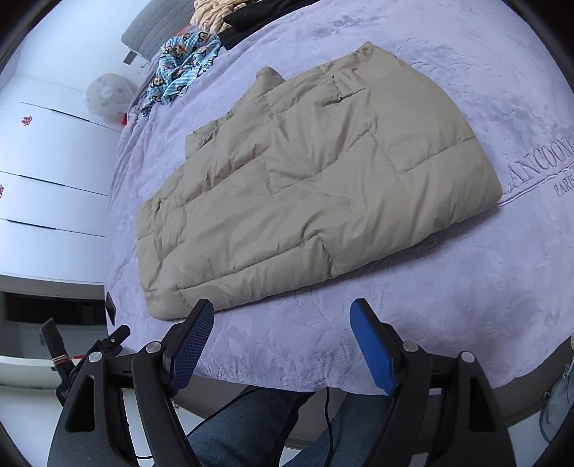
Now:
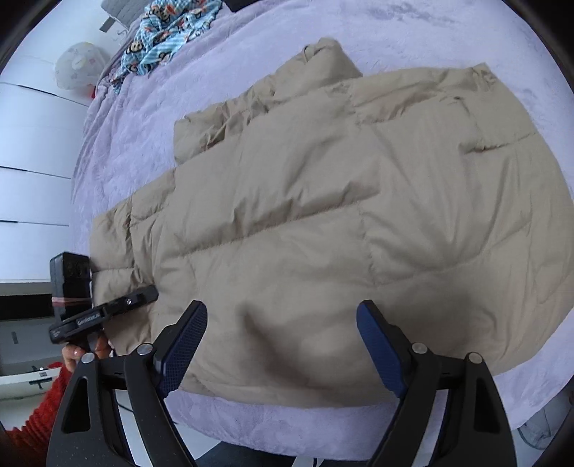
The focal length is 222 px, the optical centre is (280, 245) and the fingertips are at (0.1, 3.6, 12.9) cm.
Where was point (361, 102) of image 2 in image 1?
[273, 103]
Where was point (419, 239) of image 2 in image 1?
[292, 162]
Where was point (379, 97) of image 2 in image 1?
[282, 96]
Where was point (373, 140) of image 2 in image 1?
[274, 121]
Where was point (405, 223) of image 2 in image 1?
[283, 155]
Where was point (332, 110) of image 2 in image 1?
[255, 112]
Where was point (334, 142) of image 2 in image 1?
[254, 128]
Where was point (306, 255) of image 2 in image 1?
[236, 185]
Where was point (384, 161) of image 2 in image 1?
[274, 129]
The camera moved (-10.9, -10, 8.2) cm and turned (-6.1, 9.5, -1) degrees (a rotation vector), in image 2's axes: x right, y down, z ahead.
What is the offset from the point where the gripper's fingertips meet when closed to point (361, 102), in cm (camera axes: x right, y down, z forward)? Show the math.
Same point in image 1: (273, 103)
Lens distortion: too large to triangulate
Depth by eye ≈ 14.0 cm
Right of the camera ≈ 6.3 cm
Down from the camera ≈ -11.3 cm
Offset = (right, down, depth) - fingertips = (6.3, -11.3, 14.0) - (0.1, 3.6, 12.9) = (6.2, -14.9, 1.1) cm
Would closing now pinch that exact spot? no
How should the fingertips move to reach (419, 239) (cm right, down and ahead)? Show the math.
Same point in image 1: (292, 162)
Lens distortion: too large to triangulate
Depth by eye ≈ 11.3 cm
Right of the camera ≈ 8.2 cm
Down from the camera ≈ -0.4 cm
Offset = (right, down, depth) - fingertips = (8.2, -0.4, 11.3) - (0.1, 3.6, 12.9) = (8.1, -4.0, -1.6) cm
Would closing now pinch that exact spot? no
